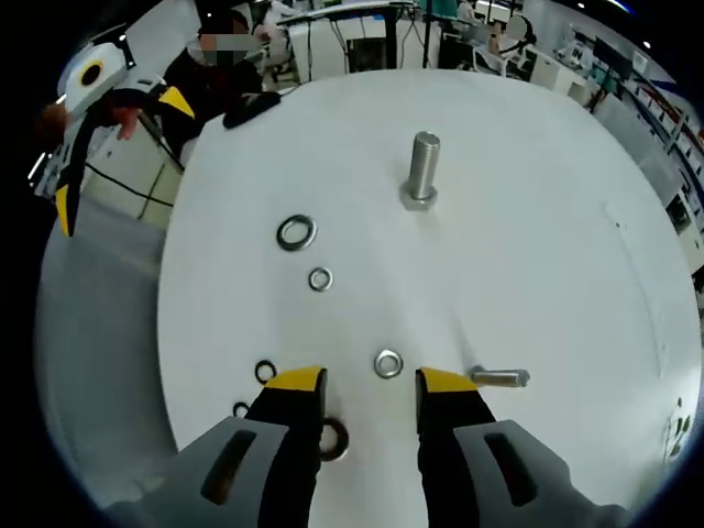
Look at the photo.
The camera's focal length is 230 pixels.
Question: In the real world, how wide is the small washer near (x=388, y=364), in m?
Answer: 0.019 metres

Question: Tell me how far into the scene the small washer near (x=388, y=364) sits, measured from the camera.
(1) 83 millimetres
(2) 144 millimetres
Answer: 2

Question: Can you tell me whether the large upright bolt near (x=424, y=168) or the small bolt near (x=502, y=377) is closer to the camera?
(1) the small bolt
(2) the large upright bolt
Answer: 1

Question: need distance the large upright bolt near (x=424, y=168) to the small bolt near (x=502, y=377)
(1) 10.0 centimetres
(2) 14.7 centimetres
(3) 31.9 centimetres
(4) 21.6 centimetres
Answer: 2

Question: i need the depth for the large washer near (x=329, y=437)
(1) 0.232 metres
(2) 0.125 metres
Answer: 2

